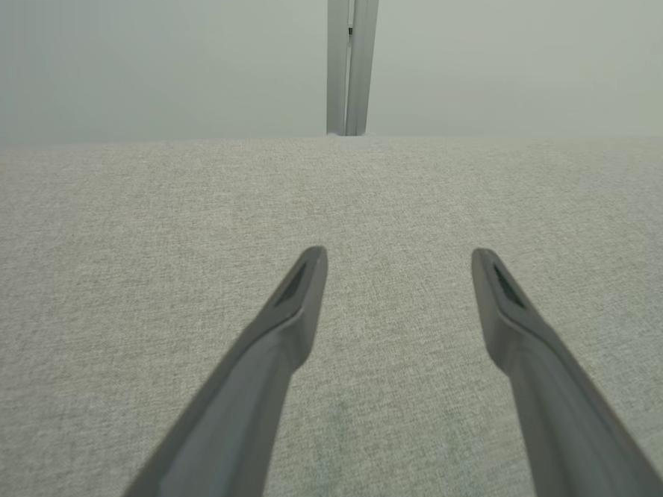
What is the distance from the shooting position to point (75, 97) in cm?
58.6

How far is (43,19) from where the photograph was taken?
1.696 ft

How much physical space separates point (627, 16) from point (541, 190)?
2.126 ft

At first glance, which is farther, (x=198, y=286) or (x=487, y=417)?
(x=198, y=286)

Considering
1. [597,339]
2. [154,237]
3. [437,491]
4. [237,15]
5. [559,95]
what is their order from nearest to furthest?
[437,491] < [597,339] < [154,237] < [237,15] < [559,95]

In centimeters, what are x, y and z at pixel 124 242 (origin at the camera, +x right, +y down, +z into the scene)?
(-11.8, -0.4, 22.7)

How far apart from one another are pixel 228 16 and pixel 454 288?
0.545 meters

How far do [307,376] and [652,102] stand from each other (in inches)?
40.83

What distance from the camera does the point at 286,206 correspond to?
10.21 inches

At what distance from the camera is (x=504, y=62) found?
25.03 inches

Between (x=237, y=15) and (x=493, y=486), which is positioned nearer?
(x=493, y=486)

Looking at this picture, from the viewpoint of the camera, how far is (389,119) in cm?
68.2

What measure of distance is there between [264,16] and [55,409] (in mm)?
568

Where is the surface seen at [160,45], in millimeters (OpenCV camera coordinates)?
(-248, -298, 556)

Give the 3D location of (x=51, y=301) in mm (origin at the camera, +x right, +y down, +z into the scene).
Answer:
(-135, 25, 194)

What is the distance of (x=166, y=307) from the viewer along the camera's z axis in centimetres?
19.1

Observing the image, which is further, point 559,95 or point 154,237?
point 559,95

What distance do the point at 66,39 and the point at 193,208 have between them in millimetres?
476

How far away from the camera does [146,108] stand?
610mm

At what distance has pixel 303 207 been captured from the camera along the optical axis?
25.8cm

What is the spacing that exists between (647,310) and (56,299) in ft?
1.059

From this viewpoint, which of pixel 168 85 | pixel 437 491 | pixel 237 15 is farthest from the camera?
pixel 168 85

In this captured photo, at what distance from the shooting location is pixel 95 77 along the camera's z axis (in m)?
0.572
